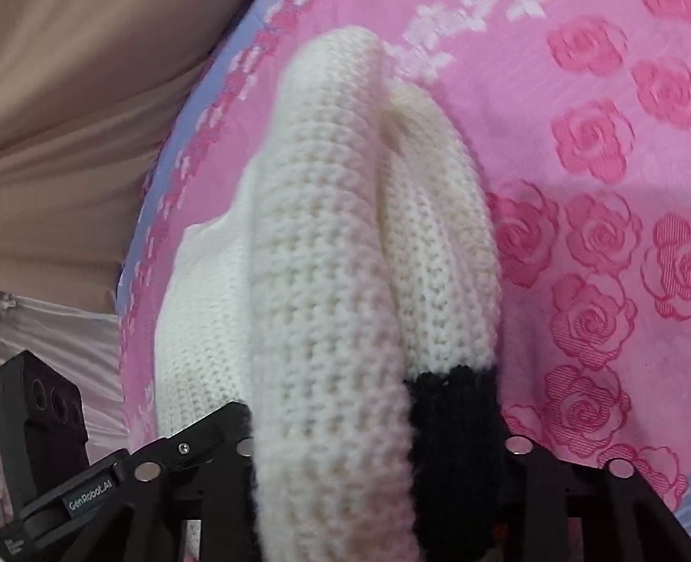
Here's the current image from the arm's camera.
Q: Give the pixel coordinates of the pink sheet. (Use "null" if it's out of view.)
A: column 666, row 195
Q: For this image, determine the depth of the sweater located at column 323, row 280. (in centimeters) Just the number. (Use "null" if it's out of view.)
A: 7.2
